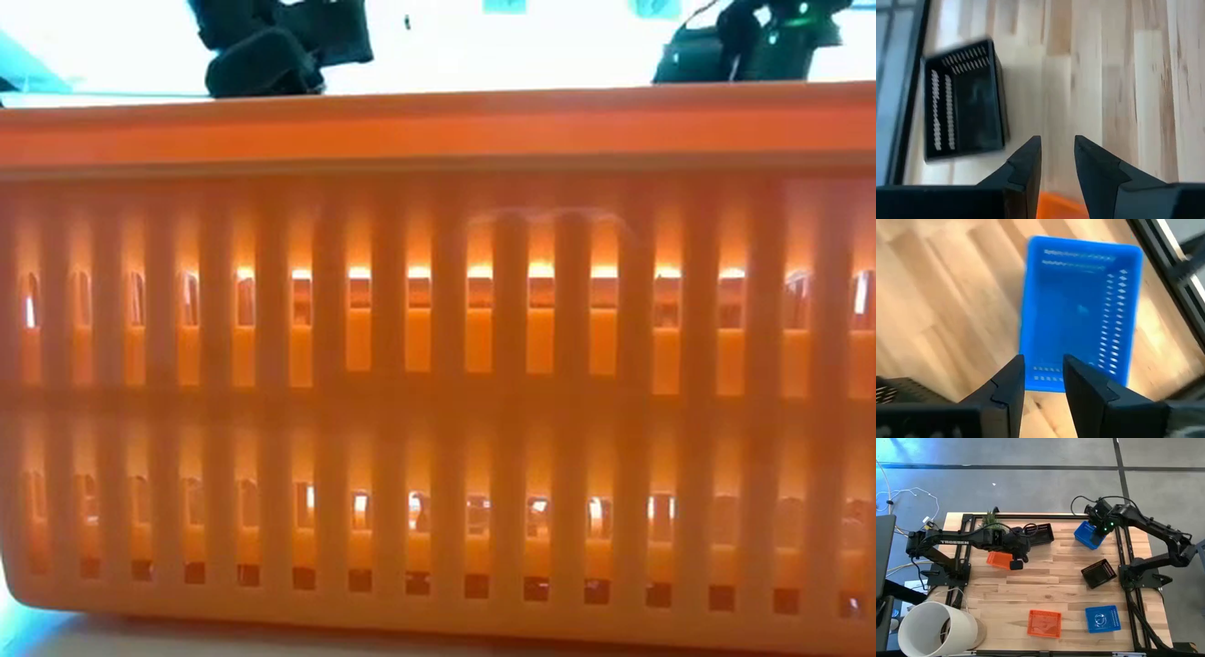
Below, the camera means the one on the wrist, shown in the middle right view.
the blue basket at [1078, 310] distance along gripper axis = 161 mm
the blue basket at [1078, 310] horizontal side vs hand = right
